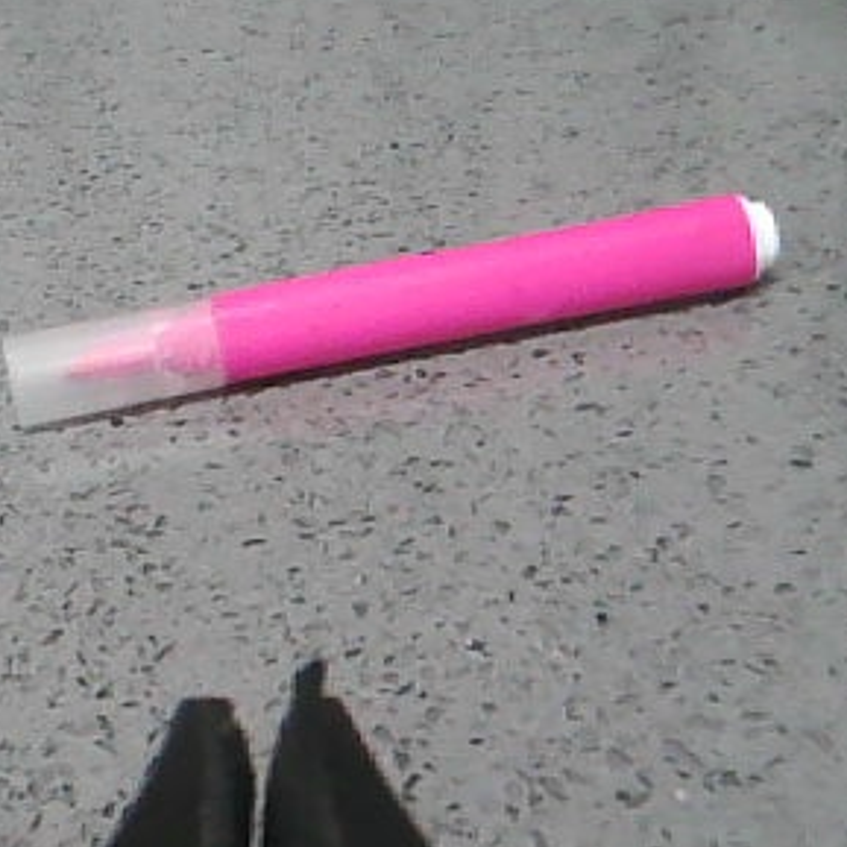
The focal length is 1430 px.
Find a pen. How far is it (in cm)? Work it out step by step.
Position in the image: (391, 309)
Opposite edges: (10, 384), (778, 234)
Size in pixels = sqrt((778 - 10)^2 + (384 - 234)^2) = 783 px
Physical size ≈ 12.9 cm
Depth = focal length * physical size / size in pixels = 1430 * 12.9 / 783 = 23.6 cm
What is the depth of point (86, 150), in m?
0.324
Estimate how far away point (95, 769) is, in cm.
17.2
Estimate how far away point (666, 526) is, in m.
0.196
